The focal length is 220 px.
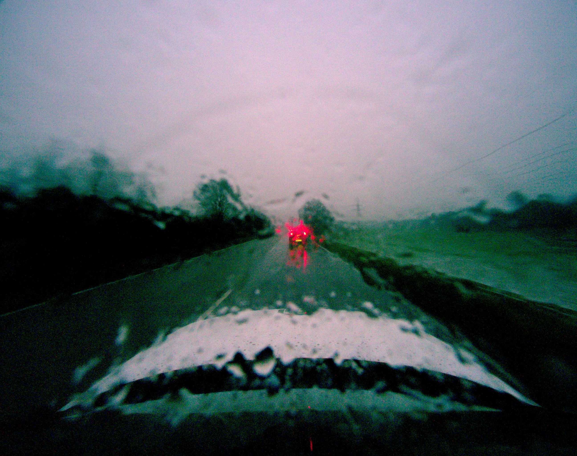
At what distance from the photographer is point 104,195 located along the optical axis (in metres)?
15.1

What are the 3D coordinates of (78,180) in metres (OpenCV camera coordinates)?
(-12.18, -2.59, 12.29)

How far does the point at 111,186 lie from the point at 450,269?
2923 centimetres

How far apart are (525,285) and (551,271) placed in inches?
294

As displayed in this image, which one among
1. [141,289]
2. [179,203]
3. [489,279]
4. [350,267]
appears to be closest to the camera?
[141,289]

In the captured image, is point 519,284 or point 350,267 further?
point 519,284

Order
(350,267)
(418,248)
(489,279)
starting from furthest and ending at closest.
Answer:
(418,248) → (489,279) → (350,267)

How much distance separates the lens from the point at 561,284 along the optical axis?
1528 centimetres

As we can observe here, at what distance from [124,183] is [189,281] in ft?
41.3

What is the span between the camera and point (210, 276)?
23.1ft

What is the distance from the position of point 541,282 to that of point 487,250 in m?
24.2

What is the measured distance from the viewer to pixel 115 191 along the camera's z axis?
52.3 ft

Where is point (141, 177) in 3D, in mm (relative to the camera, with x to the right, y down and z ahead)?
(-11485, -3710, 16354)

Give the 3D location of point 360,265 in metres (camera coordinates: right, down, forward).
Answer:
(2.66, 1.49, 8.42)

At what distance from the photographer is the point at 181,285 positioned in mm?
6000

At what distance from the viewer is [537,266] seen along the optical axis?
70.1 feet

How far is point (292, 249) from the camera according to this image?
1826 centimetres

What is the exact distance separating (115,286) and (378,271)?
7.91 m

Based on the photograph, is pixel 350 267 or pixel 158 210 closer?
pixel 350 267

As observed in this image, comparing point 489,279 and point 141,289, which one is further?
point 489,279

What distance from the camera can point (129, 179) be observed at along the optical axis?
15.1 m

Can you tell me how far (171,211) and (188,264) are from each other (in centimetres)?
1359

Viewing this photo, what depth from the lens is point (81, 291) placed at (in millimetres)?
5507
